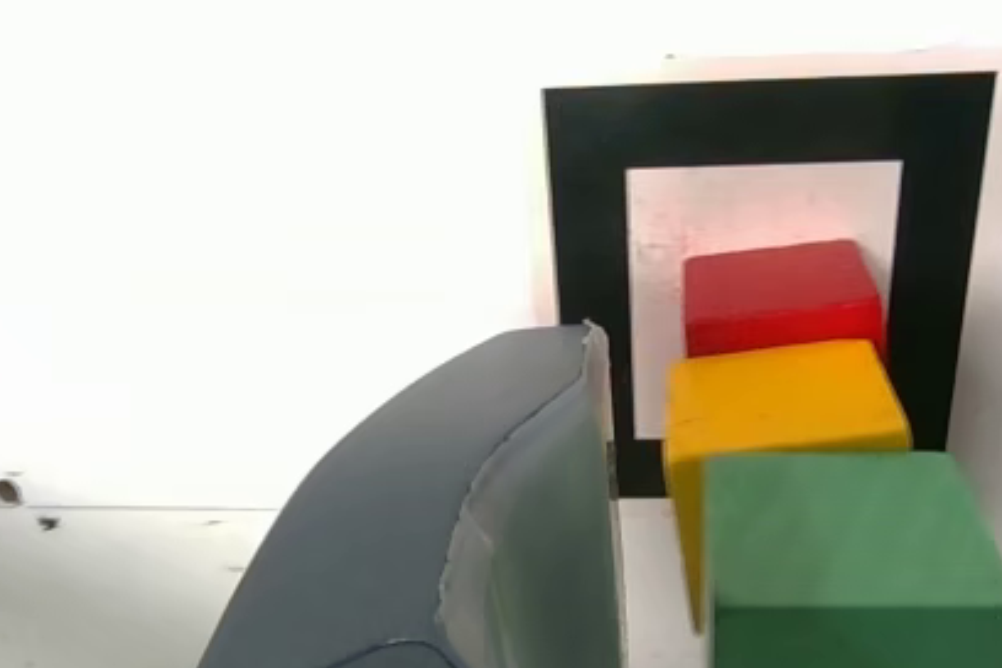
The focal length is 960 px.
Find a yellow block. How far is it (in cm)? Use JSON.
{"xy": [823, 396], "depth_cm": 17.4}
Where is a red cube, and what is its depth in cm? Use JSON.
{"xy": [767, 298], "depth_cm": 19.7}
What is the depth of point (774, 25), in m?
0.20
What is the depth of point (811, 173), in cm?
21.4
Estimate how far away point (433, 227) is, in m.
0.23
